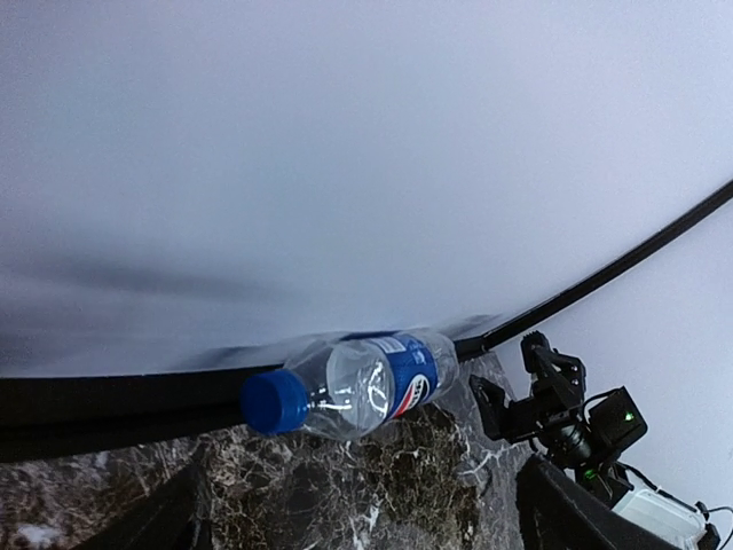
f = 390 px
In image coordinates, is the white barcode located right or left of the blue cap at (273, 398)?
a) left
b) right
b
Direction check: does moving the dotted blue label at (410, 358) to the blue cap at (273, 398) mean going left or right in the image?
a) left
b) right
a
Relative to the camera, is the dotted blue label closer or farther than the blue cap at (273, 398)?
a) closer
b) farther
b
Is the blue cap at (273, 398) at a smaller or larger distance from the camera than the white barcode? Select closer or farther.
a) closer
b) farther
a
